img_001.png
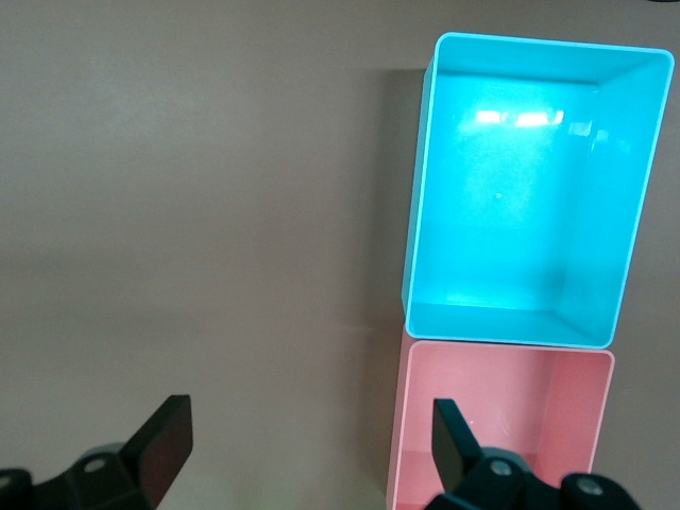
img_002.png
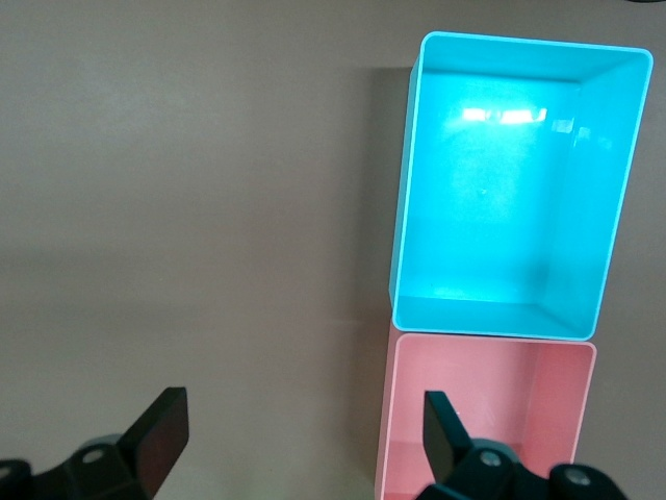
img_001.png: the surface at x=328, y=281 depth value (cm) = 55.3
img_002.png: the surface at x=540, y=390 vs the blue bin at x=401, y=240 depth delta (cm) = 12.3
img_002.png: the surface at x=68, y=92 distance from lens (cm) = 50.0
